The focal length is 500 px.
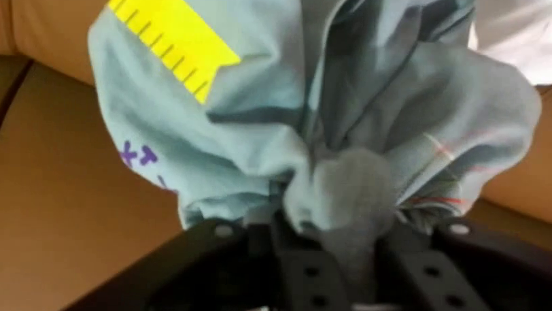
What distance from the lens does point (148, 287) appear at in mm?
98

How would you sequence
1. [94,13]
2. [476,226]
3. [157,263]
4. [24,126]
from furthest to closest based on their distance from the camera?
[24,126]
[94,13]
[476,226]
[157,263]

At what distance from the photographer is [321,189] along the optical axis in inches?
4.92

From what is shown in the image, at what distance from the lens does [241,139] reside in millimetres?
134

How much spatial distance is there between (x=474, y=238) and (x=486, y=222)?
70.5 cm

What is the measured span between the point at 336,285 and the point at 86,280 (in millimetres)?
532

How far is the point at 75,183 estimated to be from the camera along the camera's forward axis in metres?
0.597

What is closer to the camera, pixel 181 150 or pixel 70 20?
pixel 181 150

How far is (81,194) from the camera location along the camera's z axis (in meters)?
0.594

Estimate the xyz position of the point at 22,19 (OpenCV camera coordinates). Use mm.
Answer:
(-283, -153, 529)

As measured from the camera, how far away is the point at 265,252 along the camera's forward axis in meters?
0.123

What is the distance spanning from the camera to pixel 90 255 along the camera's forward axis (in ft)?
1.872

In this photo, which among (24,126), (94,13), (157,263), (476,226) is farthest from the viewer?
(24,126)

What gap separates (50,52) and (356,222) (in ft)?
1.793

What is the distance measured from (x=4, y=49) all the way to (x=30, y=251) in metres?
0.252

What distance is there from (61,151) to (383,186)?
1.850ft

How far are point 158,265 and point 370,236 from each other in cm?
5.2

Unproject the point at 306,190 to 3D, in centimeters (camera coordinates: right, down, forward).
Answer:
(0.7, 0.9, 12.7)

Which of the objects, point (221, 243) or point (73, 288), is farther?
point (73, 288)

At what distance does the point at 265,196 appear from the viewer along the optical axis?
0.143m

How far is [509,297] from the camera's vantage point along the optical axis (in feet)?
0.380

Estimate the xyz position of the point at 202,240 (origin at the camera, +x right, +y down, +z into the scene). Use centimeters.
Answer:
(-1.7, 2.0, 11.5)
